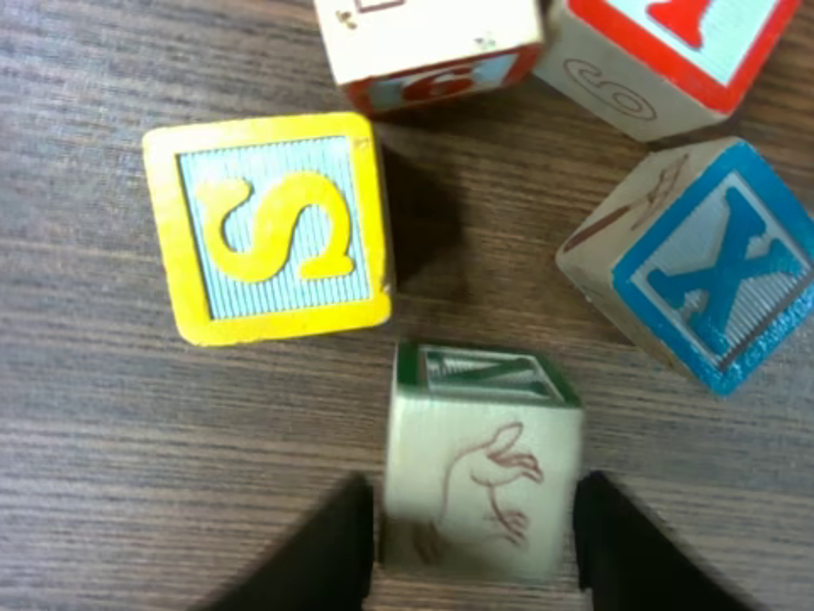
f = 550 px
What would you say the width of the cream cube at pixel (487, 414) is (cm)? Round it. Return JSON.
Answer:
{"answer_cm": 3}
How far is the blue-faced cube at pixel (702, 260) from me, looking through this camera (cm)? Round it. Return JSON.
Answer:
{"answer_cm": 8}
